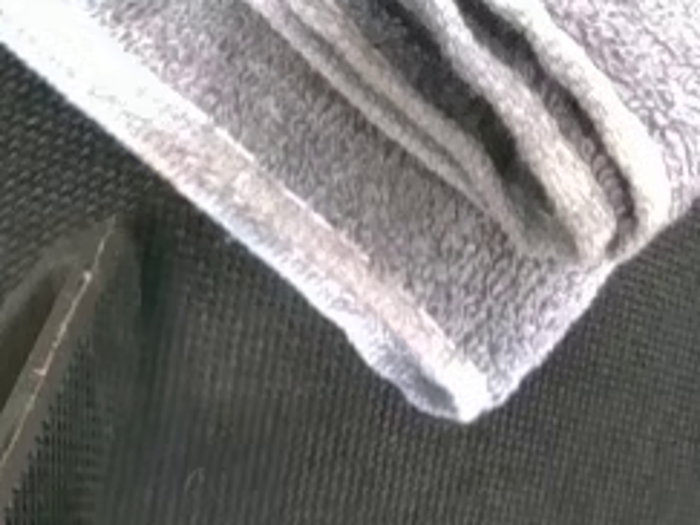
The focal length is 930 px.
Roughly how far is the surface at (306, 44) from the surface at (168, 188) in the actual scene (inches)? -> 1
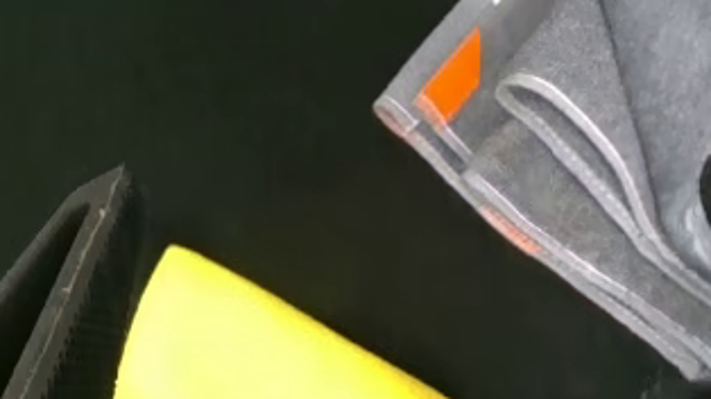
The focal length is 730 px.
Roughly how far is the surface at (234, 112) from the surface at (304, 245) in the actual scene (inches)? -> 3
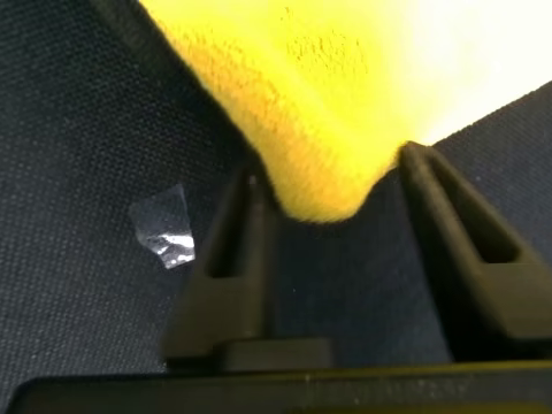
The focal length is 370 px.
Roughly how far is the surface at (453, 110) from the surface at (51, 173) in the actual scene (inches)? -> 5
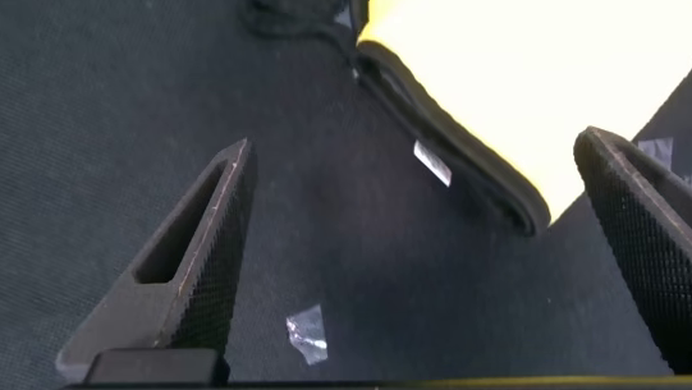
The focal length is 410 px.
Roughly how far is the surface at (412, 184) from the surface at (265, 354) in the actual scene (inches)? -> 4
